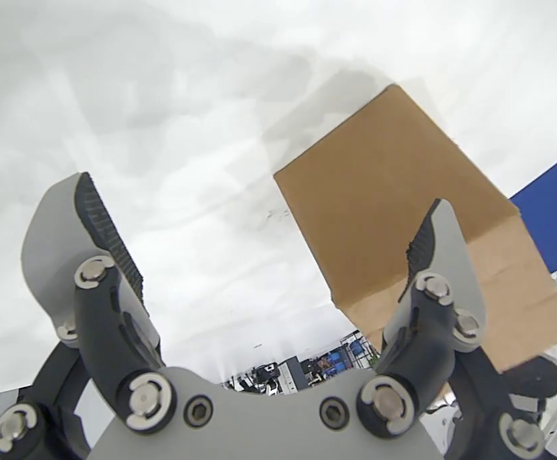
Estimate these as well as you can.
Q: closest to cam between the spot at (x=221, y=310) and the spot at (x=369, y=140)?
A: For the spot at (x=221, y=310) versus the spot at (x=369, y=140), closer to the camera is the spot at (x=369, y=140).
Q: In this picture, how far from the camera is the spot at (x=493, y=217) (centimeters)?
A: By my estimate, the spot at (x=493, y=217) is 12.7 centimeters from the camera.
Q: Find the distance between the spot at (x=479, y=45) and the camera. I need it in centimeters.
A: In camera coordinates, the spot at (x=479, y=45) has a depth of 15.5 centimeters.
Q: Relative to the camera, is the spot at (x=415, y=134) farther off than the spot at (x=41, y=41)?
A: yes
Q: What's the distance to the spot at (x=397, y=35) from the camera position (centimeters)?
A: In this image, the depth of the spot at (x=397, y=35) is roughly 12.9 centimeters.
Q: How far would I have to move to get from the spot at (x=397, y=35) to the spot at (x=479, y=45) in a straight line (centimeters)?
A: The Euclidean distance from the spot at (x=397, y=35) to the spot at (x=479, y=45) measures 6.0 centimeters.
